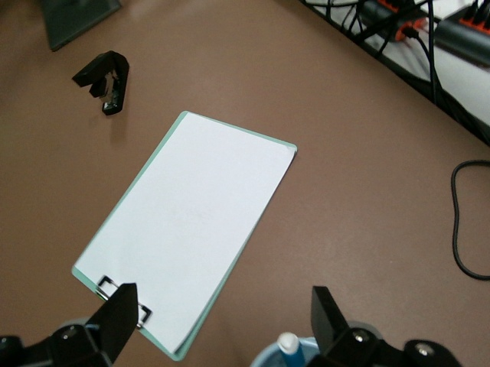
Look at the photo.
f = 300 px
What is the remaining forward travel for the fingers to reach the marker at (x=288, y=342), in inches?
Roughly 1.6 in ahead of the tips.
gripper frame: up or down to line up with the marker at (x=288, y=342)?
The gripper should go down.
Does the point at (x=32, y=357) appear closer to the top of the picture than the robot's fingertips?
No.
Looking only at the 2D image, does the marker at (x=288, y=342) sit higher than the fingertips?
No.
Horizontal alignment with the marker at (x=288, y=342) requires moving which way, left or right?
My answer: right.
